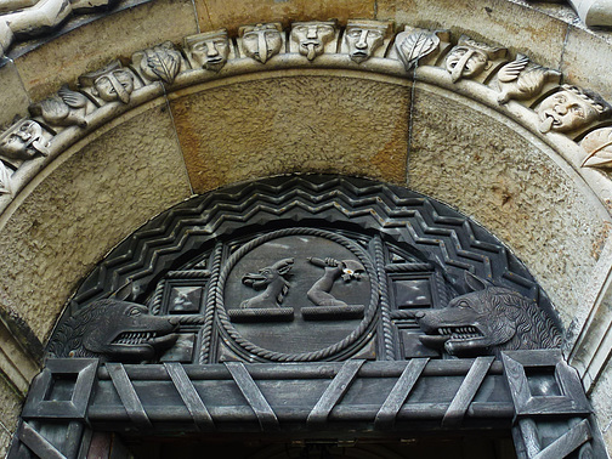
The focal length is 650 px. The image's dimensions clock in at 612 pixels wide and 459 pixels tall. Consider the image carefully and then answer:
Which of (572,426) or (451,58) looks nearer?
(572,426)

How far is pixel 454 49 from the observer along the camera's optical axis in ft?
9.15

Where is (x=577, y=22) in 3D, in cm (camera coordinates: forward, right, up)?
(252, 105, 80)

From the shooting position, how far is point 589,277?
218 cm

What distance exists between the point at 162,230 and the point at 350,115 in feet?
3.36

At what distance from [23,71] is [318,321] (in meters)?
1.56

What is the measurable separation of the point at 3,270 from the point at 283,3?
1709mm

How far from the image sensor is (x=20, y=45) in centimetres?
265

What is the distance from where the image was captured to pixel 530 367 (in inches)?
85.6

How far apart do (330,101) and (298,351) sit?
1.21 m

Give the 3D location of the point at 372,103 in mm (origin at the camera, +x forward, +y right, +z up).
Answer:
(2946, 301, 571)

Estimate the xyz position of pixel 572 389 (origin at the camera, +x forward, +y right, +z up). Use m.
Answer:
(2.09, 0.86, -0.51)

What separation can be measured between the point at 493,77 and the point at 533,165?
0.43 meters

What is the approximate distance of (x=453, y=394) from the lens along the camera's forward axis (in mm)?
2149

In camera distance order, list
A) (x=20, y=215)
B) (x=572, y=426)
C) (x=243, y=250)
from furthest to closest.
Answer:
(x=243, y=250)
(x=20, y=215)
(x=572, y=426)

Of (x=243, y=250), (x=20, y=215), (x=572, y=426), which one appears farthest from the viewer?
(x=243, y=250)

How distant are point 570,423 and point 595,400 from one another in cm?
11

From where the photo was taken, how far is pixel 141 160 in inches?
115

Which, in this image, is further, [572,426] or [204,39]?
[204,39]

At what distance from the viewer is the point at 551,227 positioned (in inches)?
97.8

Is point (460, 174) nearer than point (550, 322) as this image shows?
No

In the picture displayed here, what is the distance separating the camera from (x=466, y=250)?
2.75 m

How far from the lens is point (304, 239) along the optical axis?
293cm
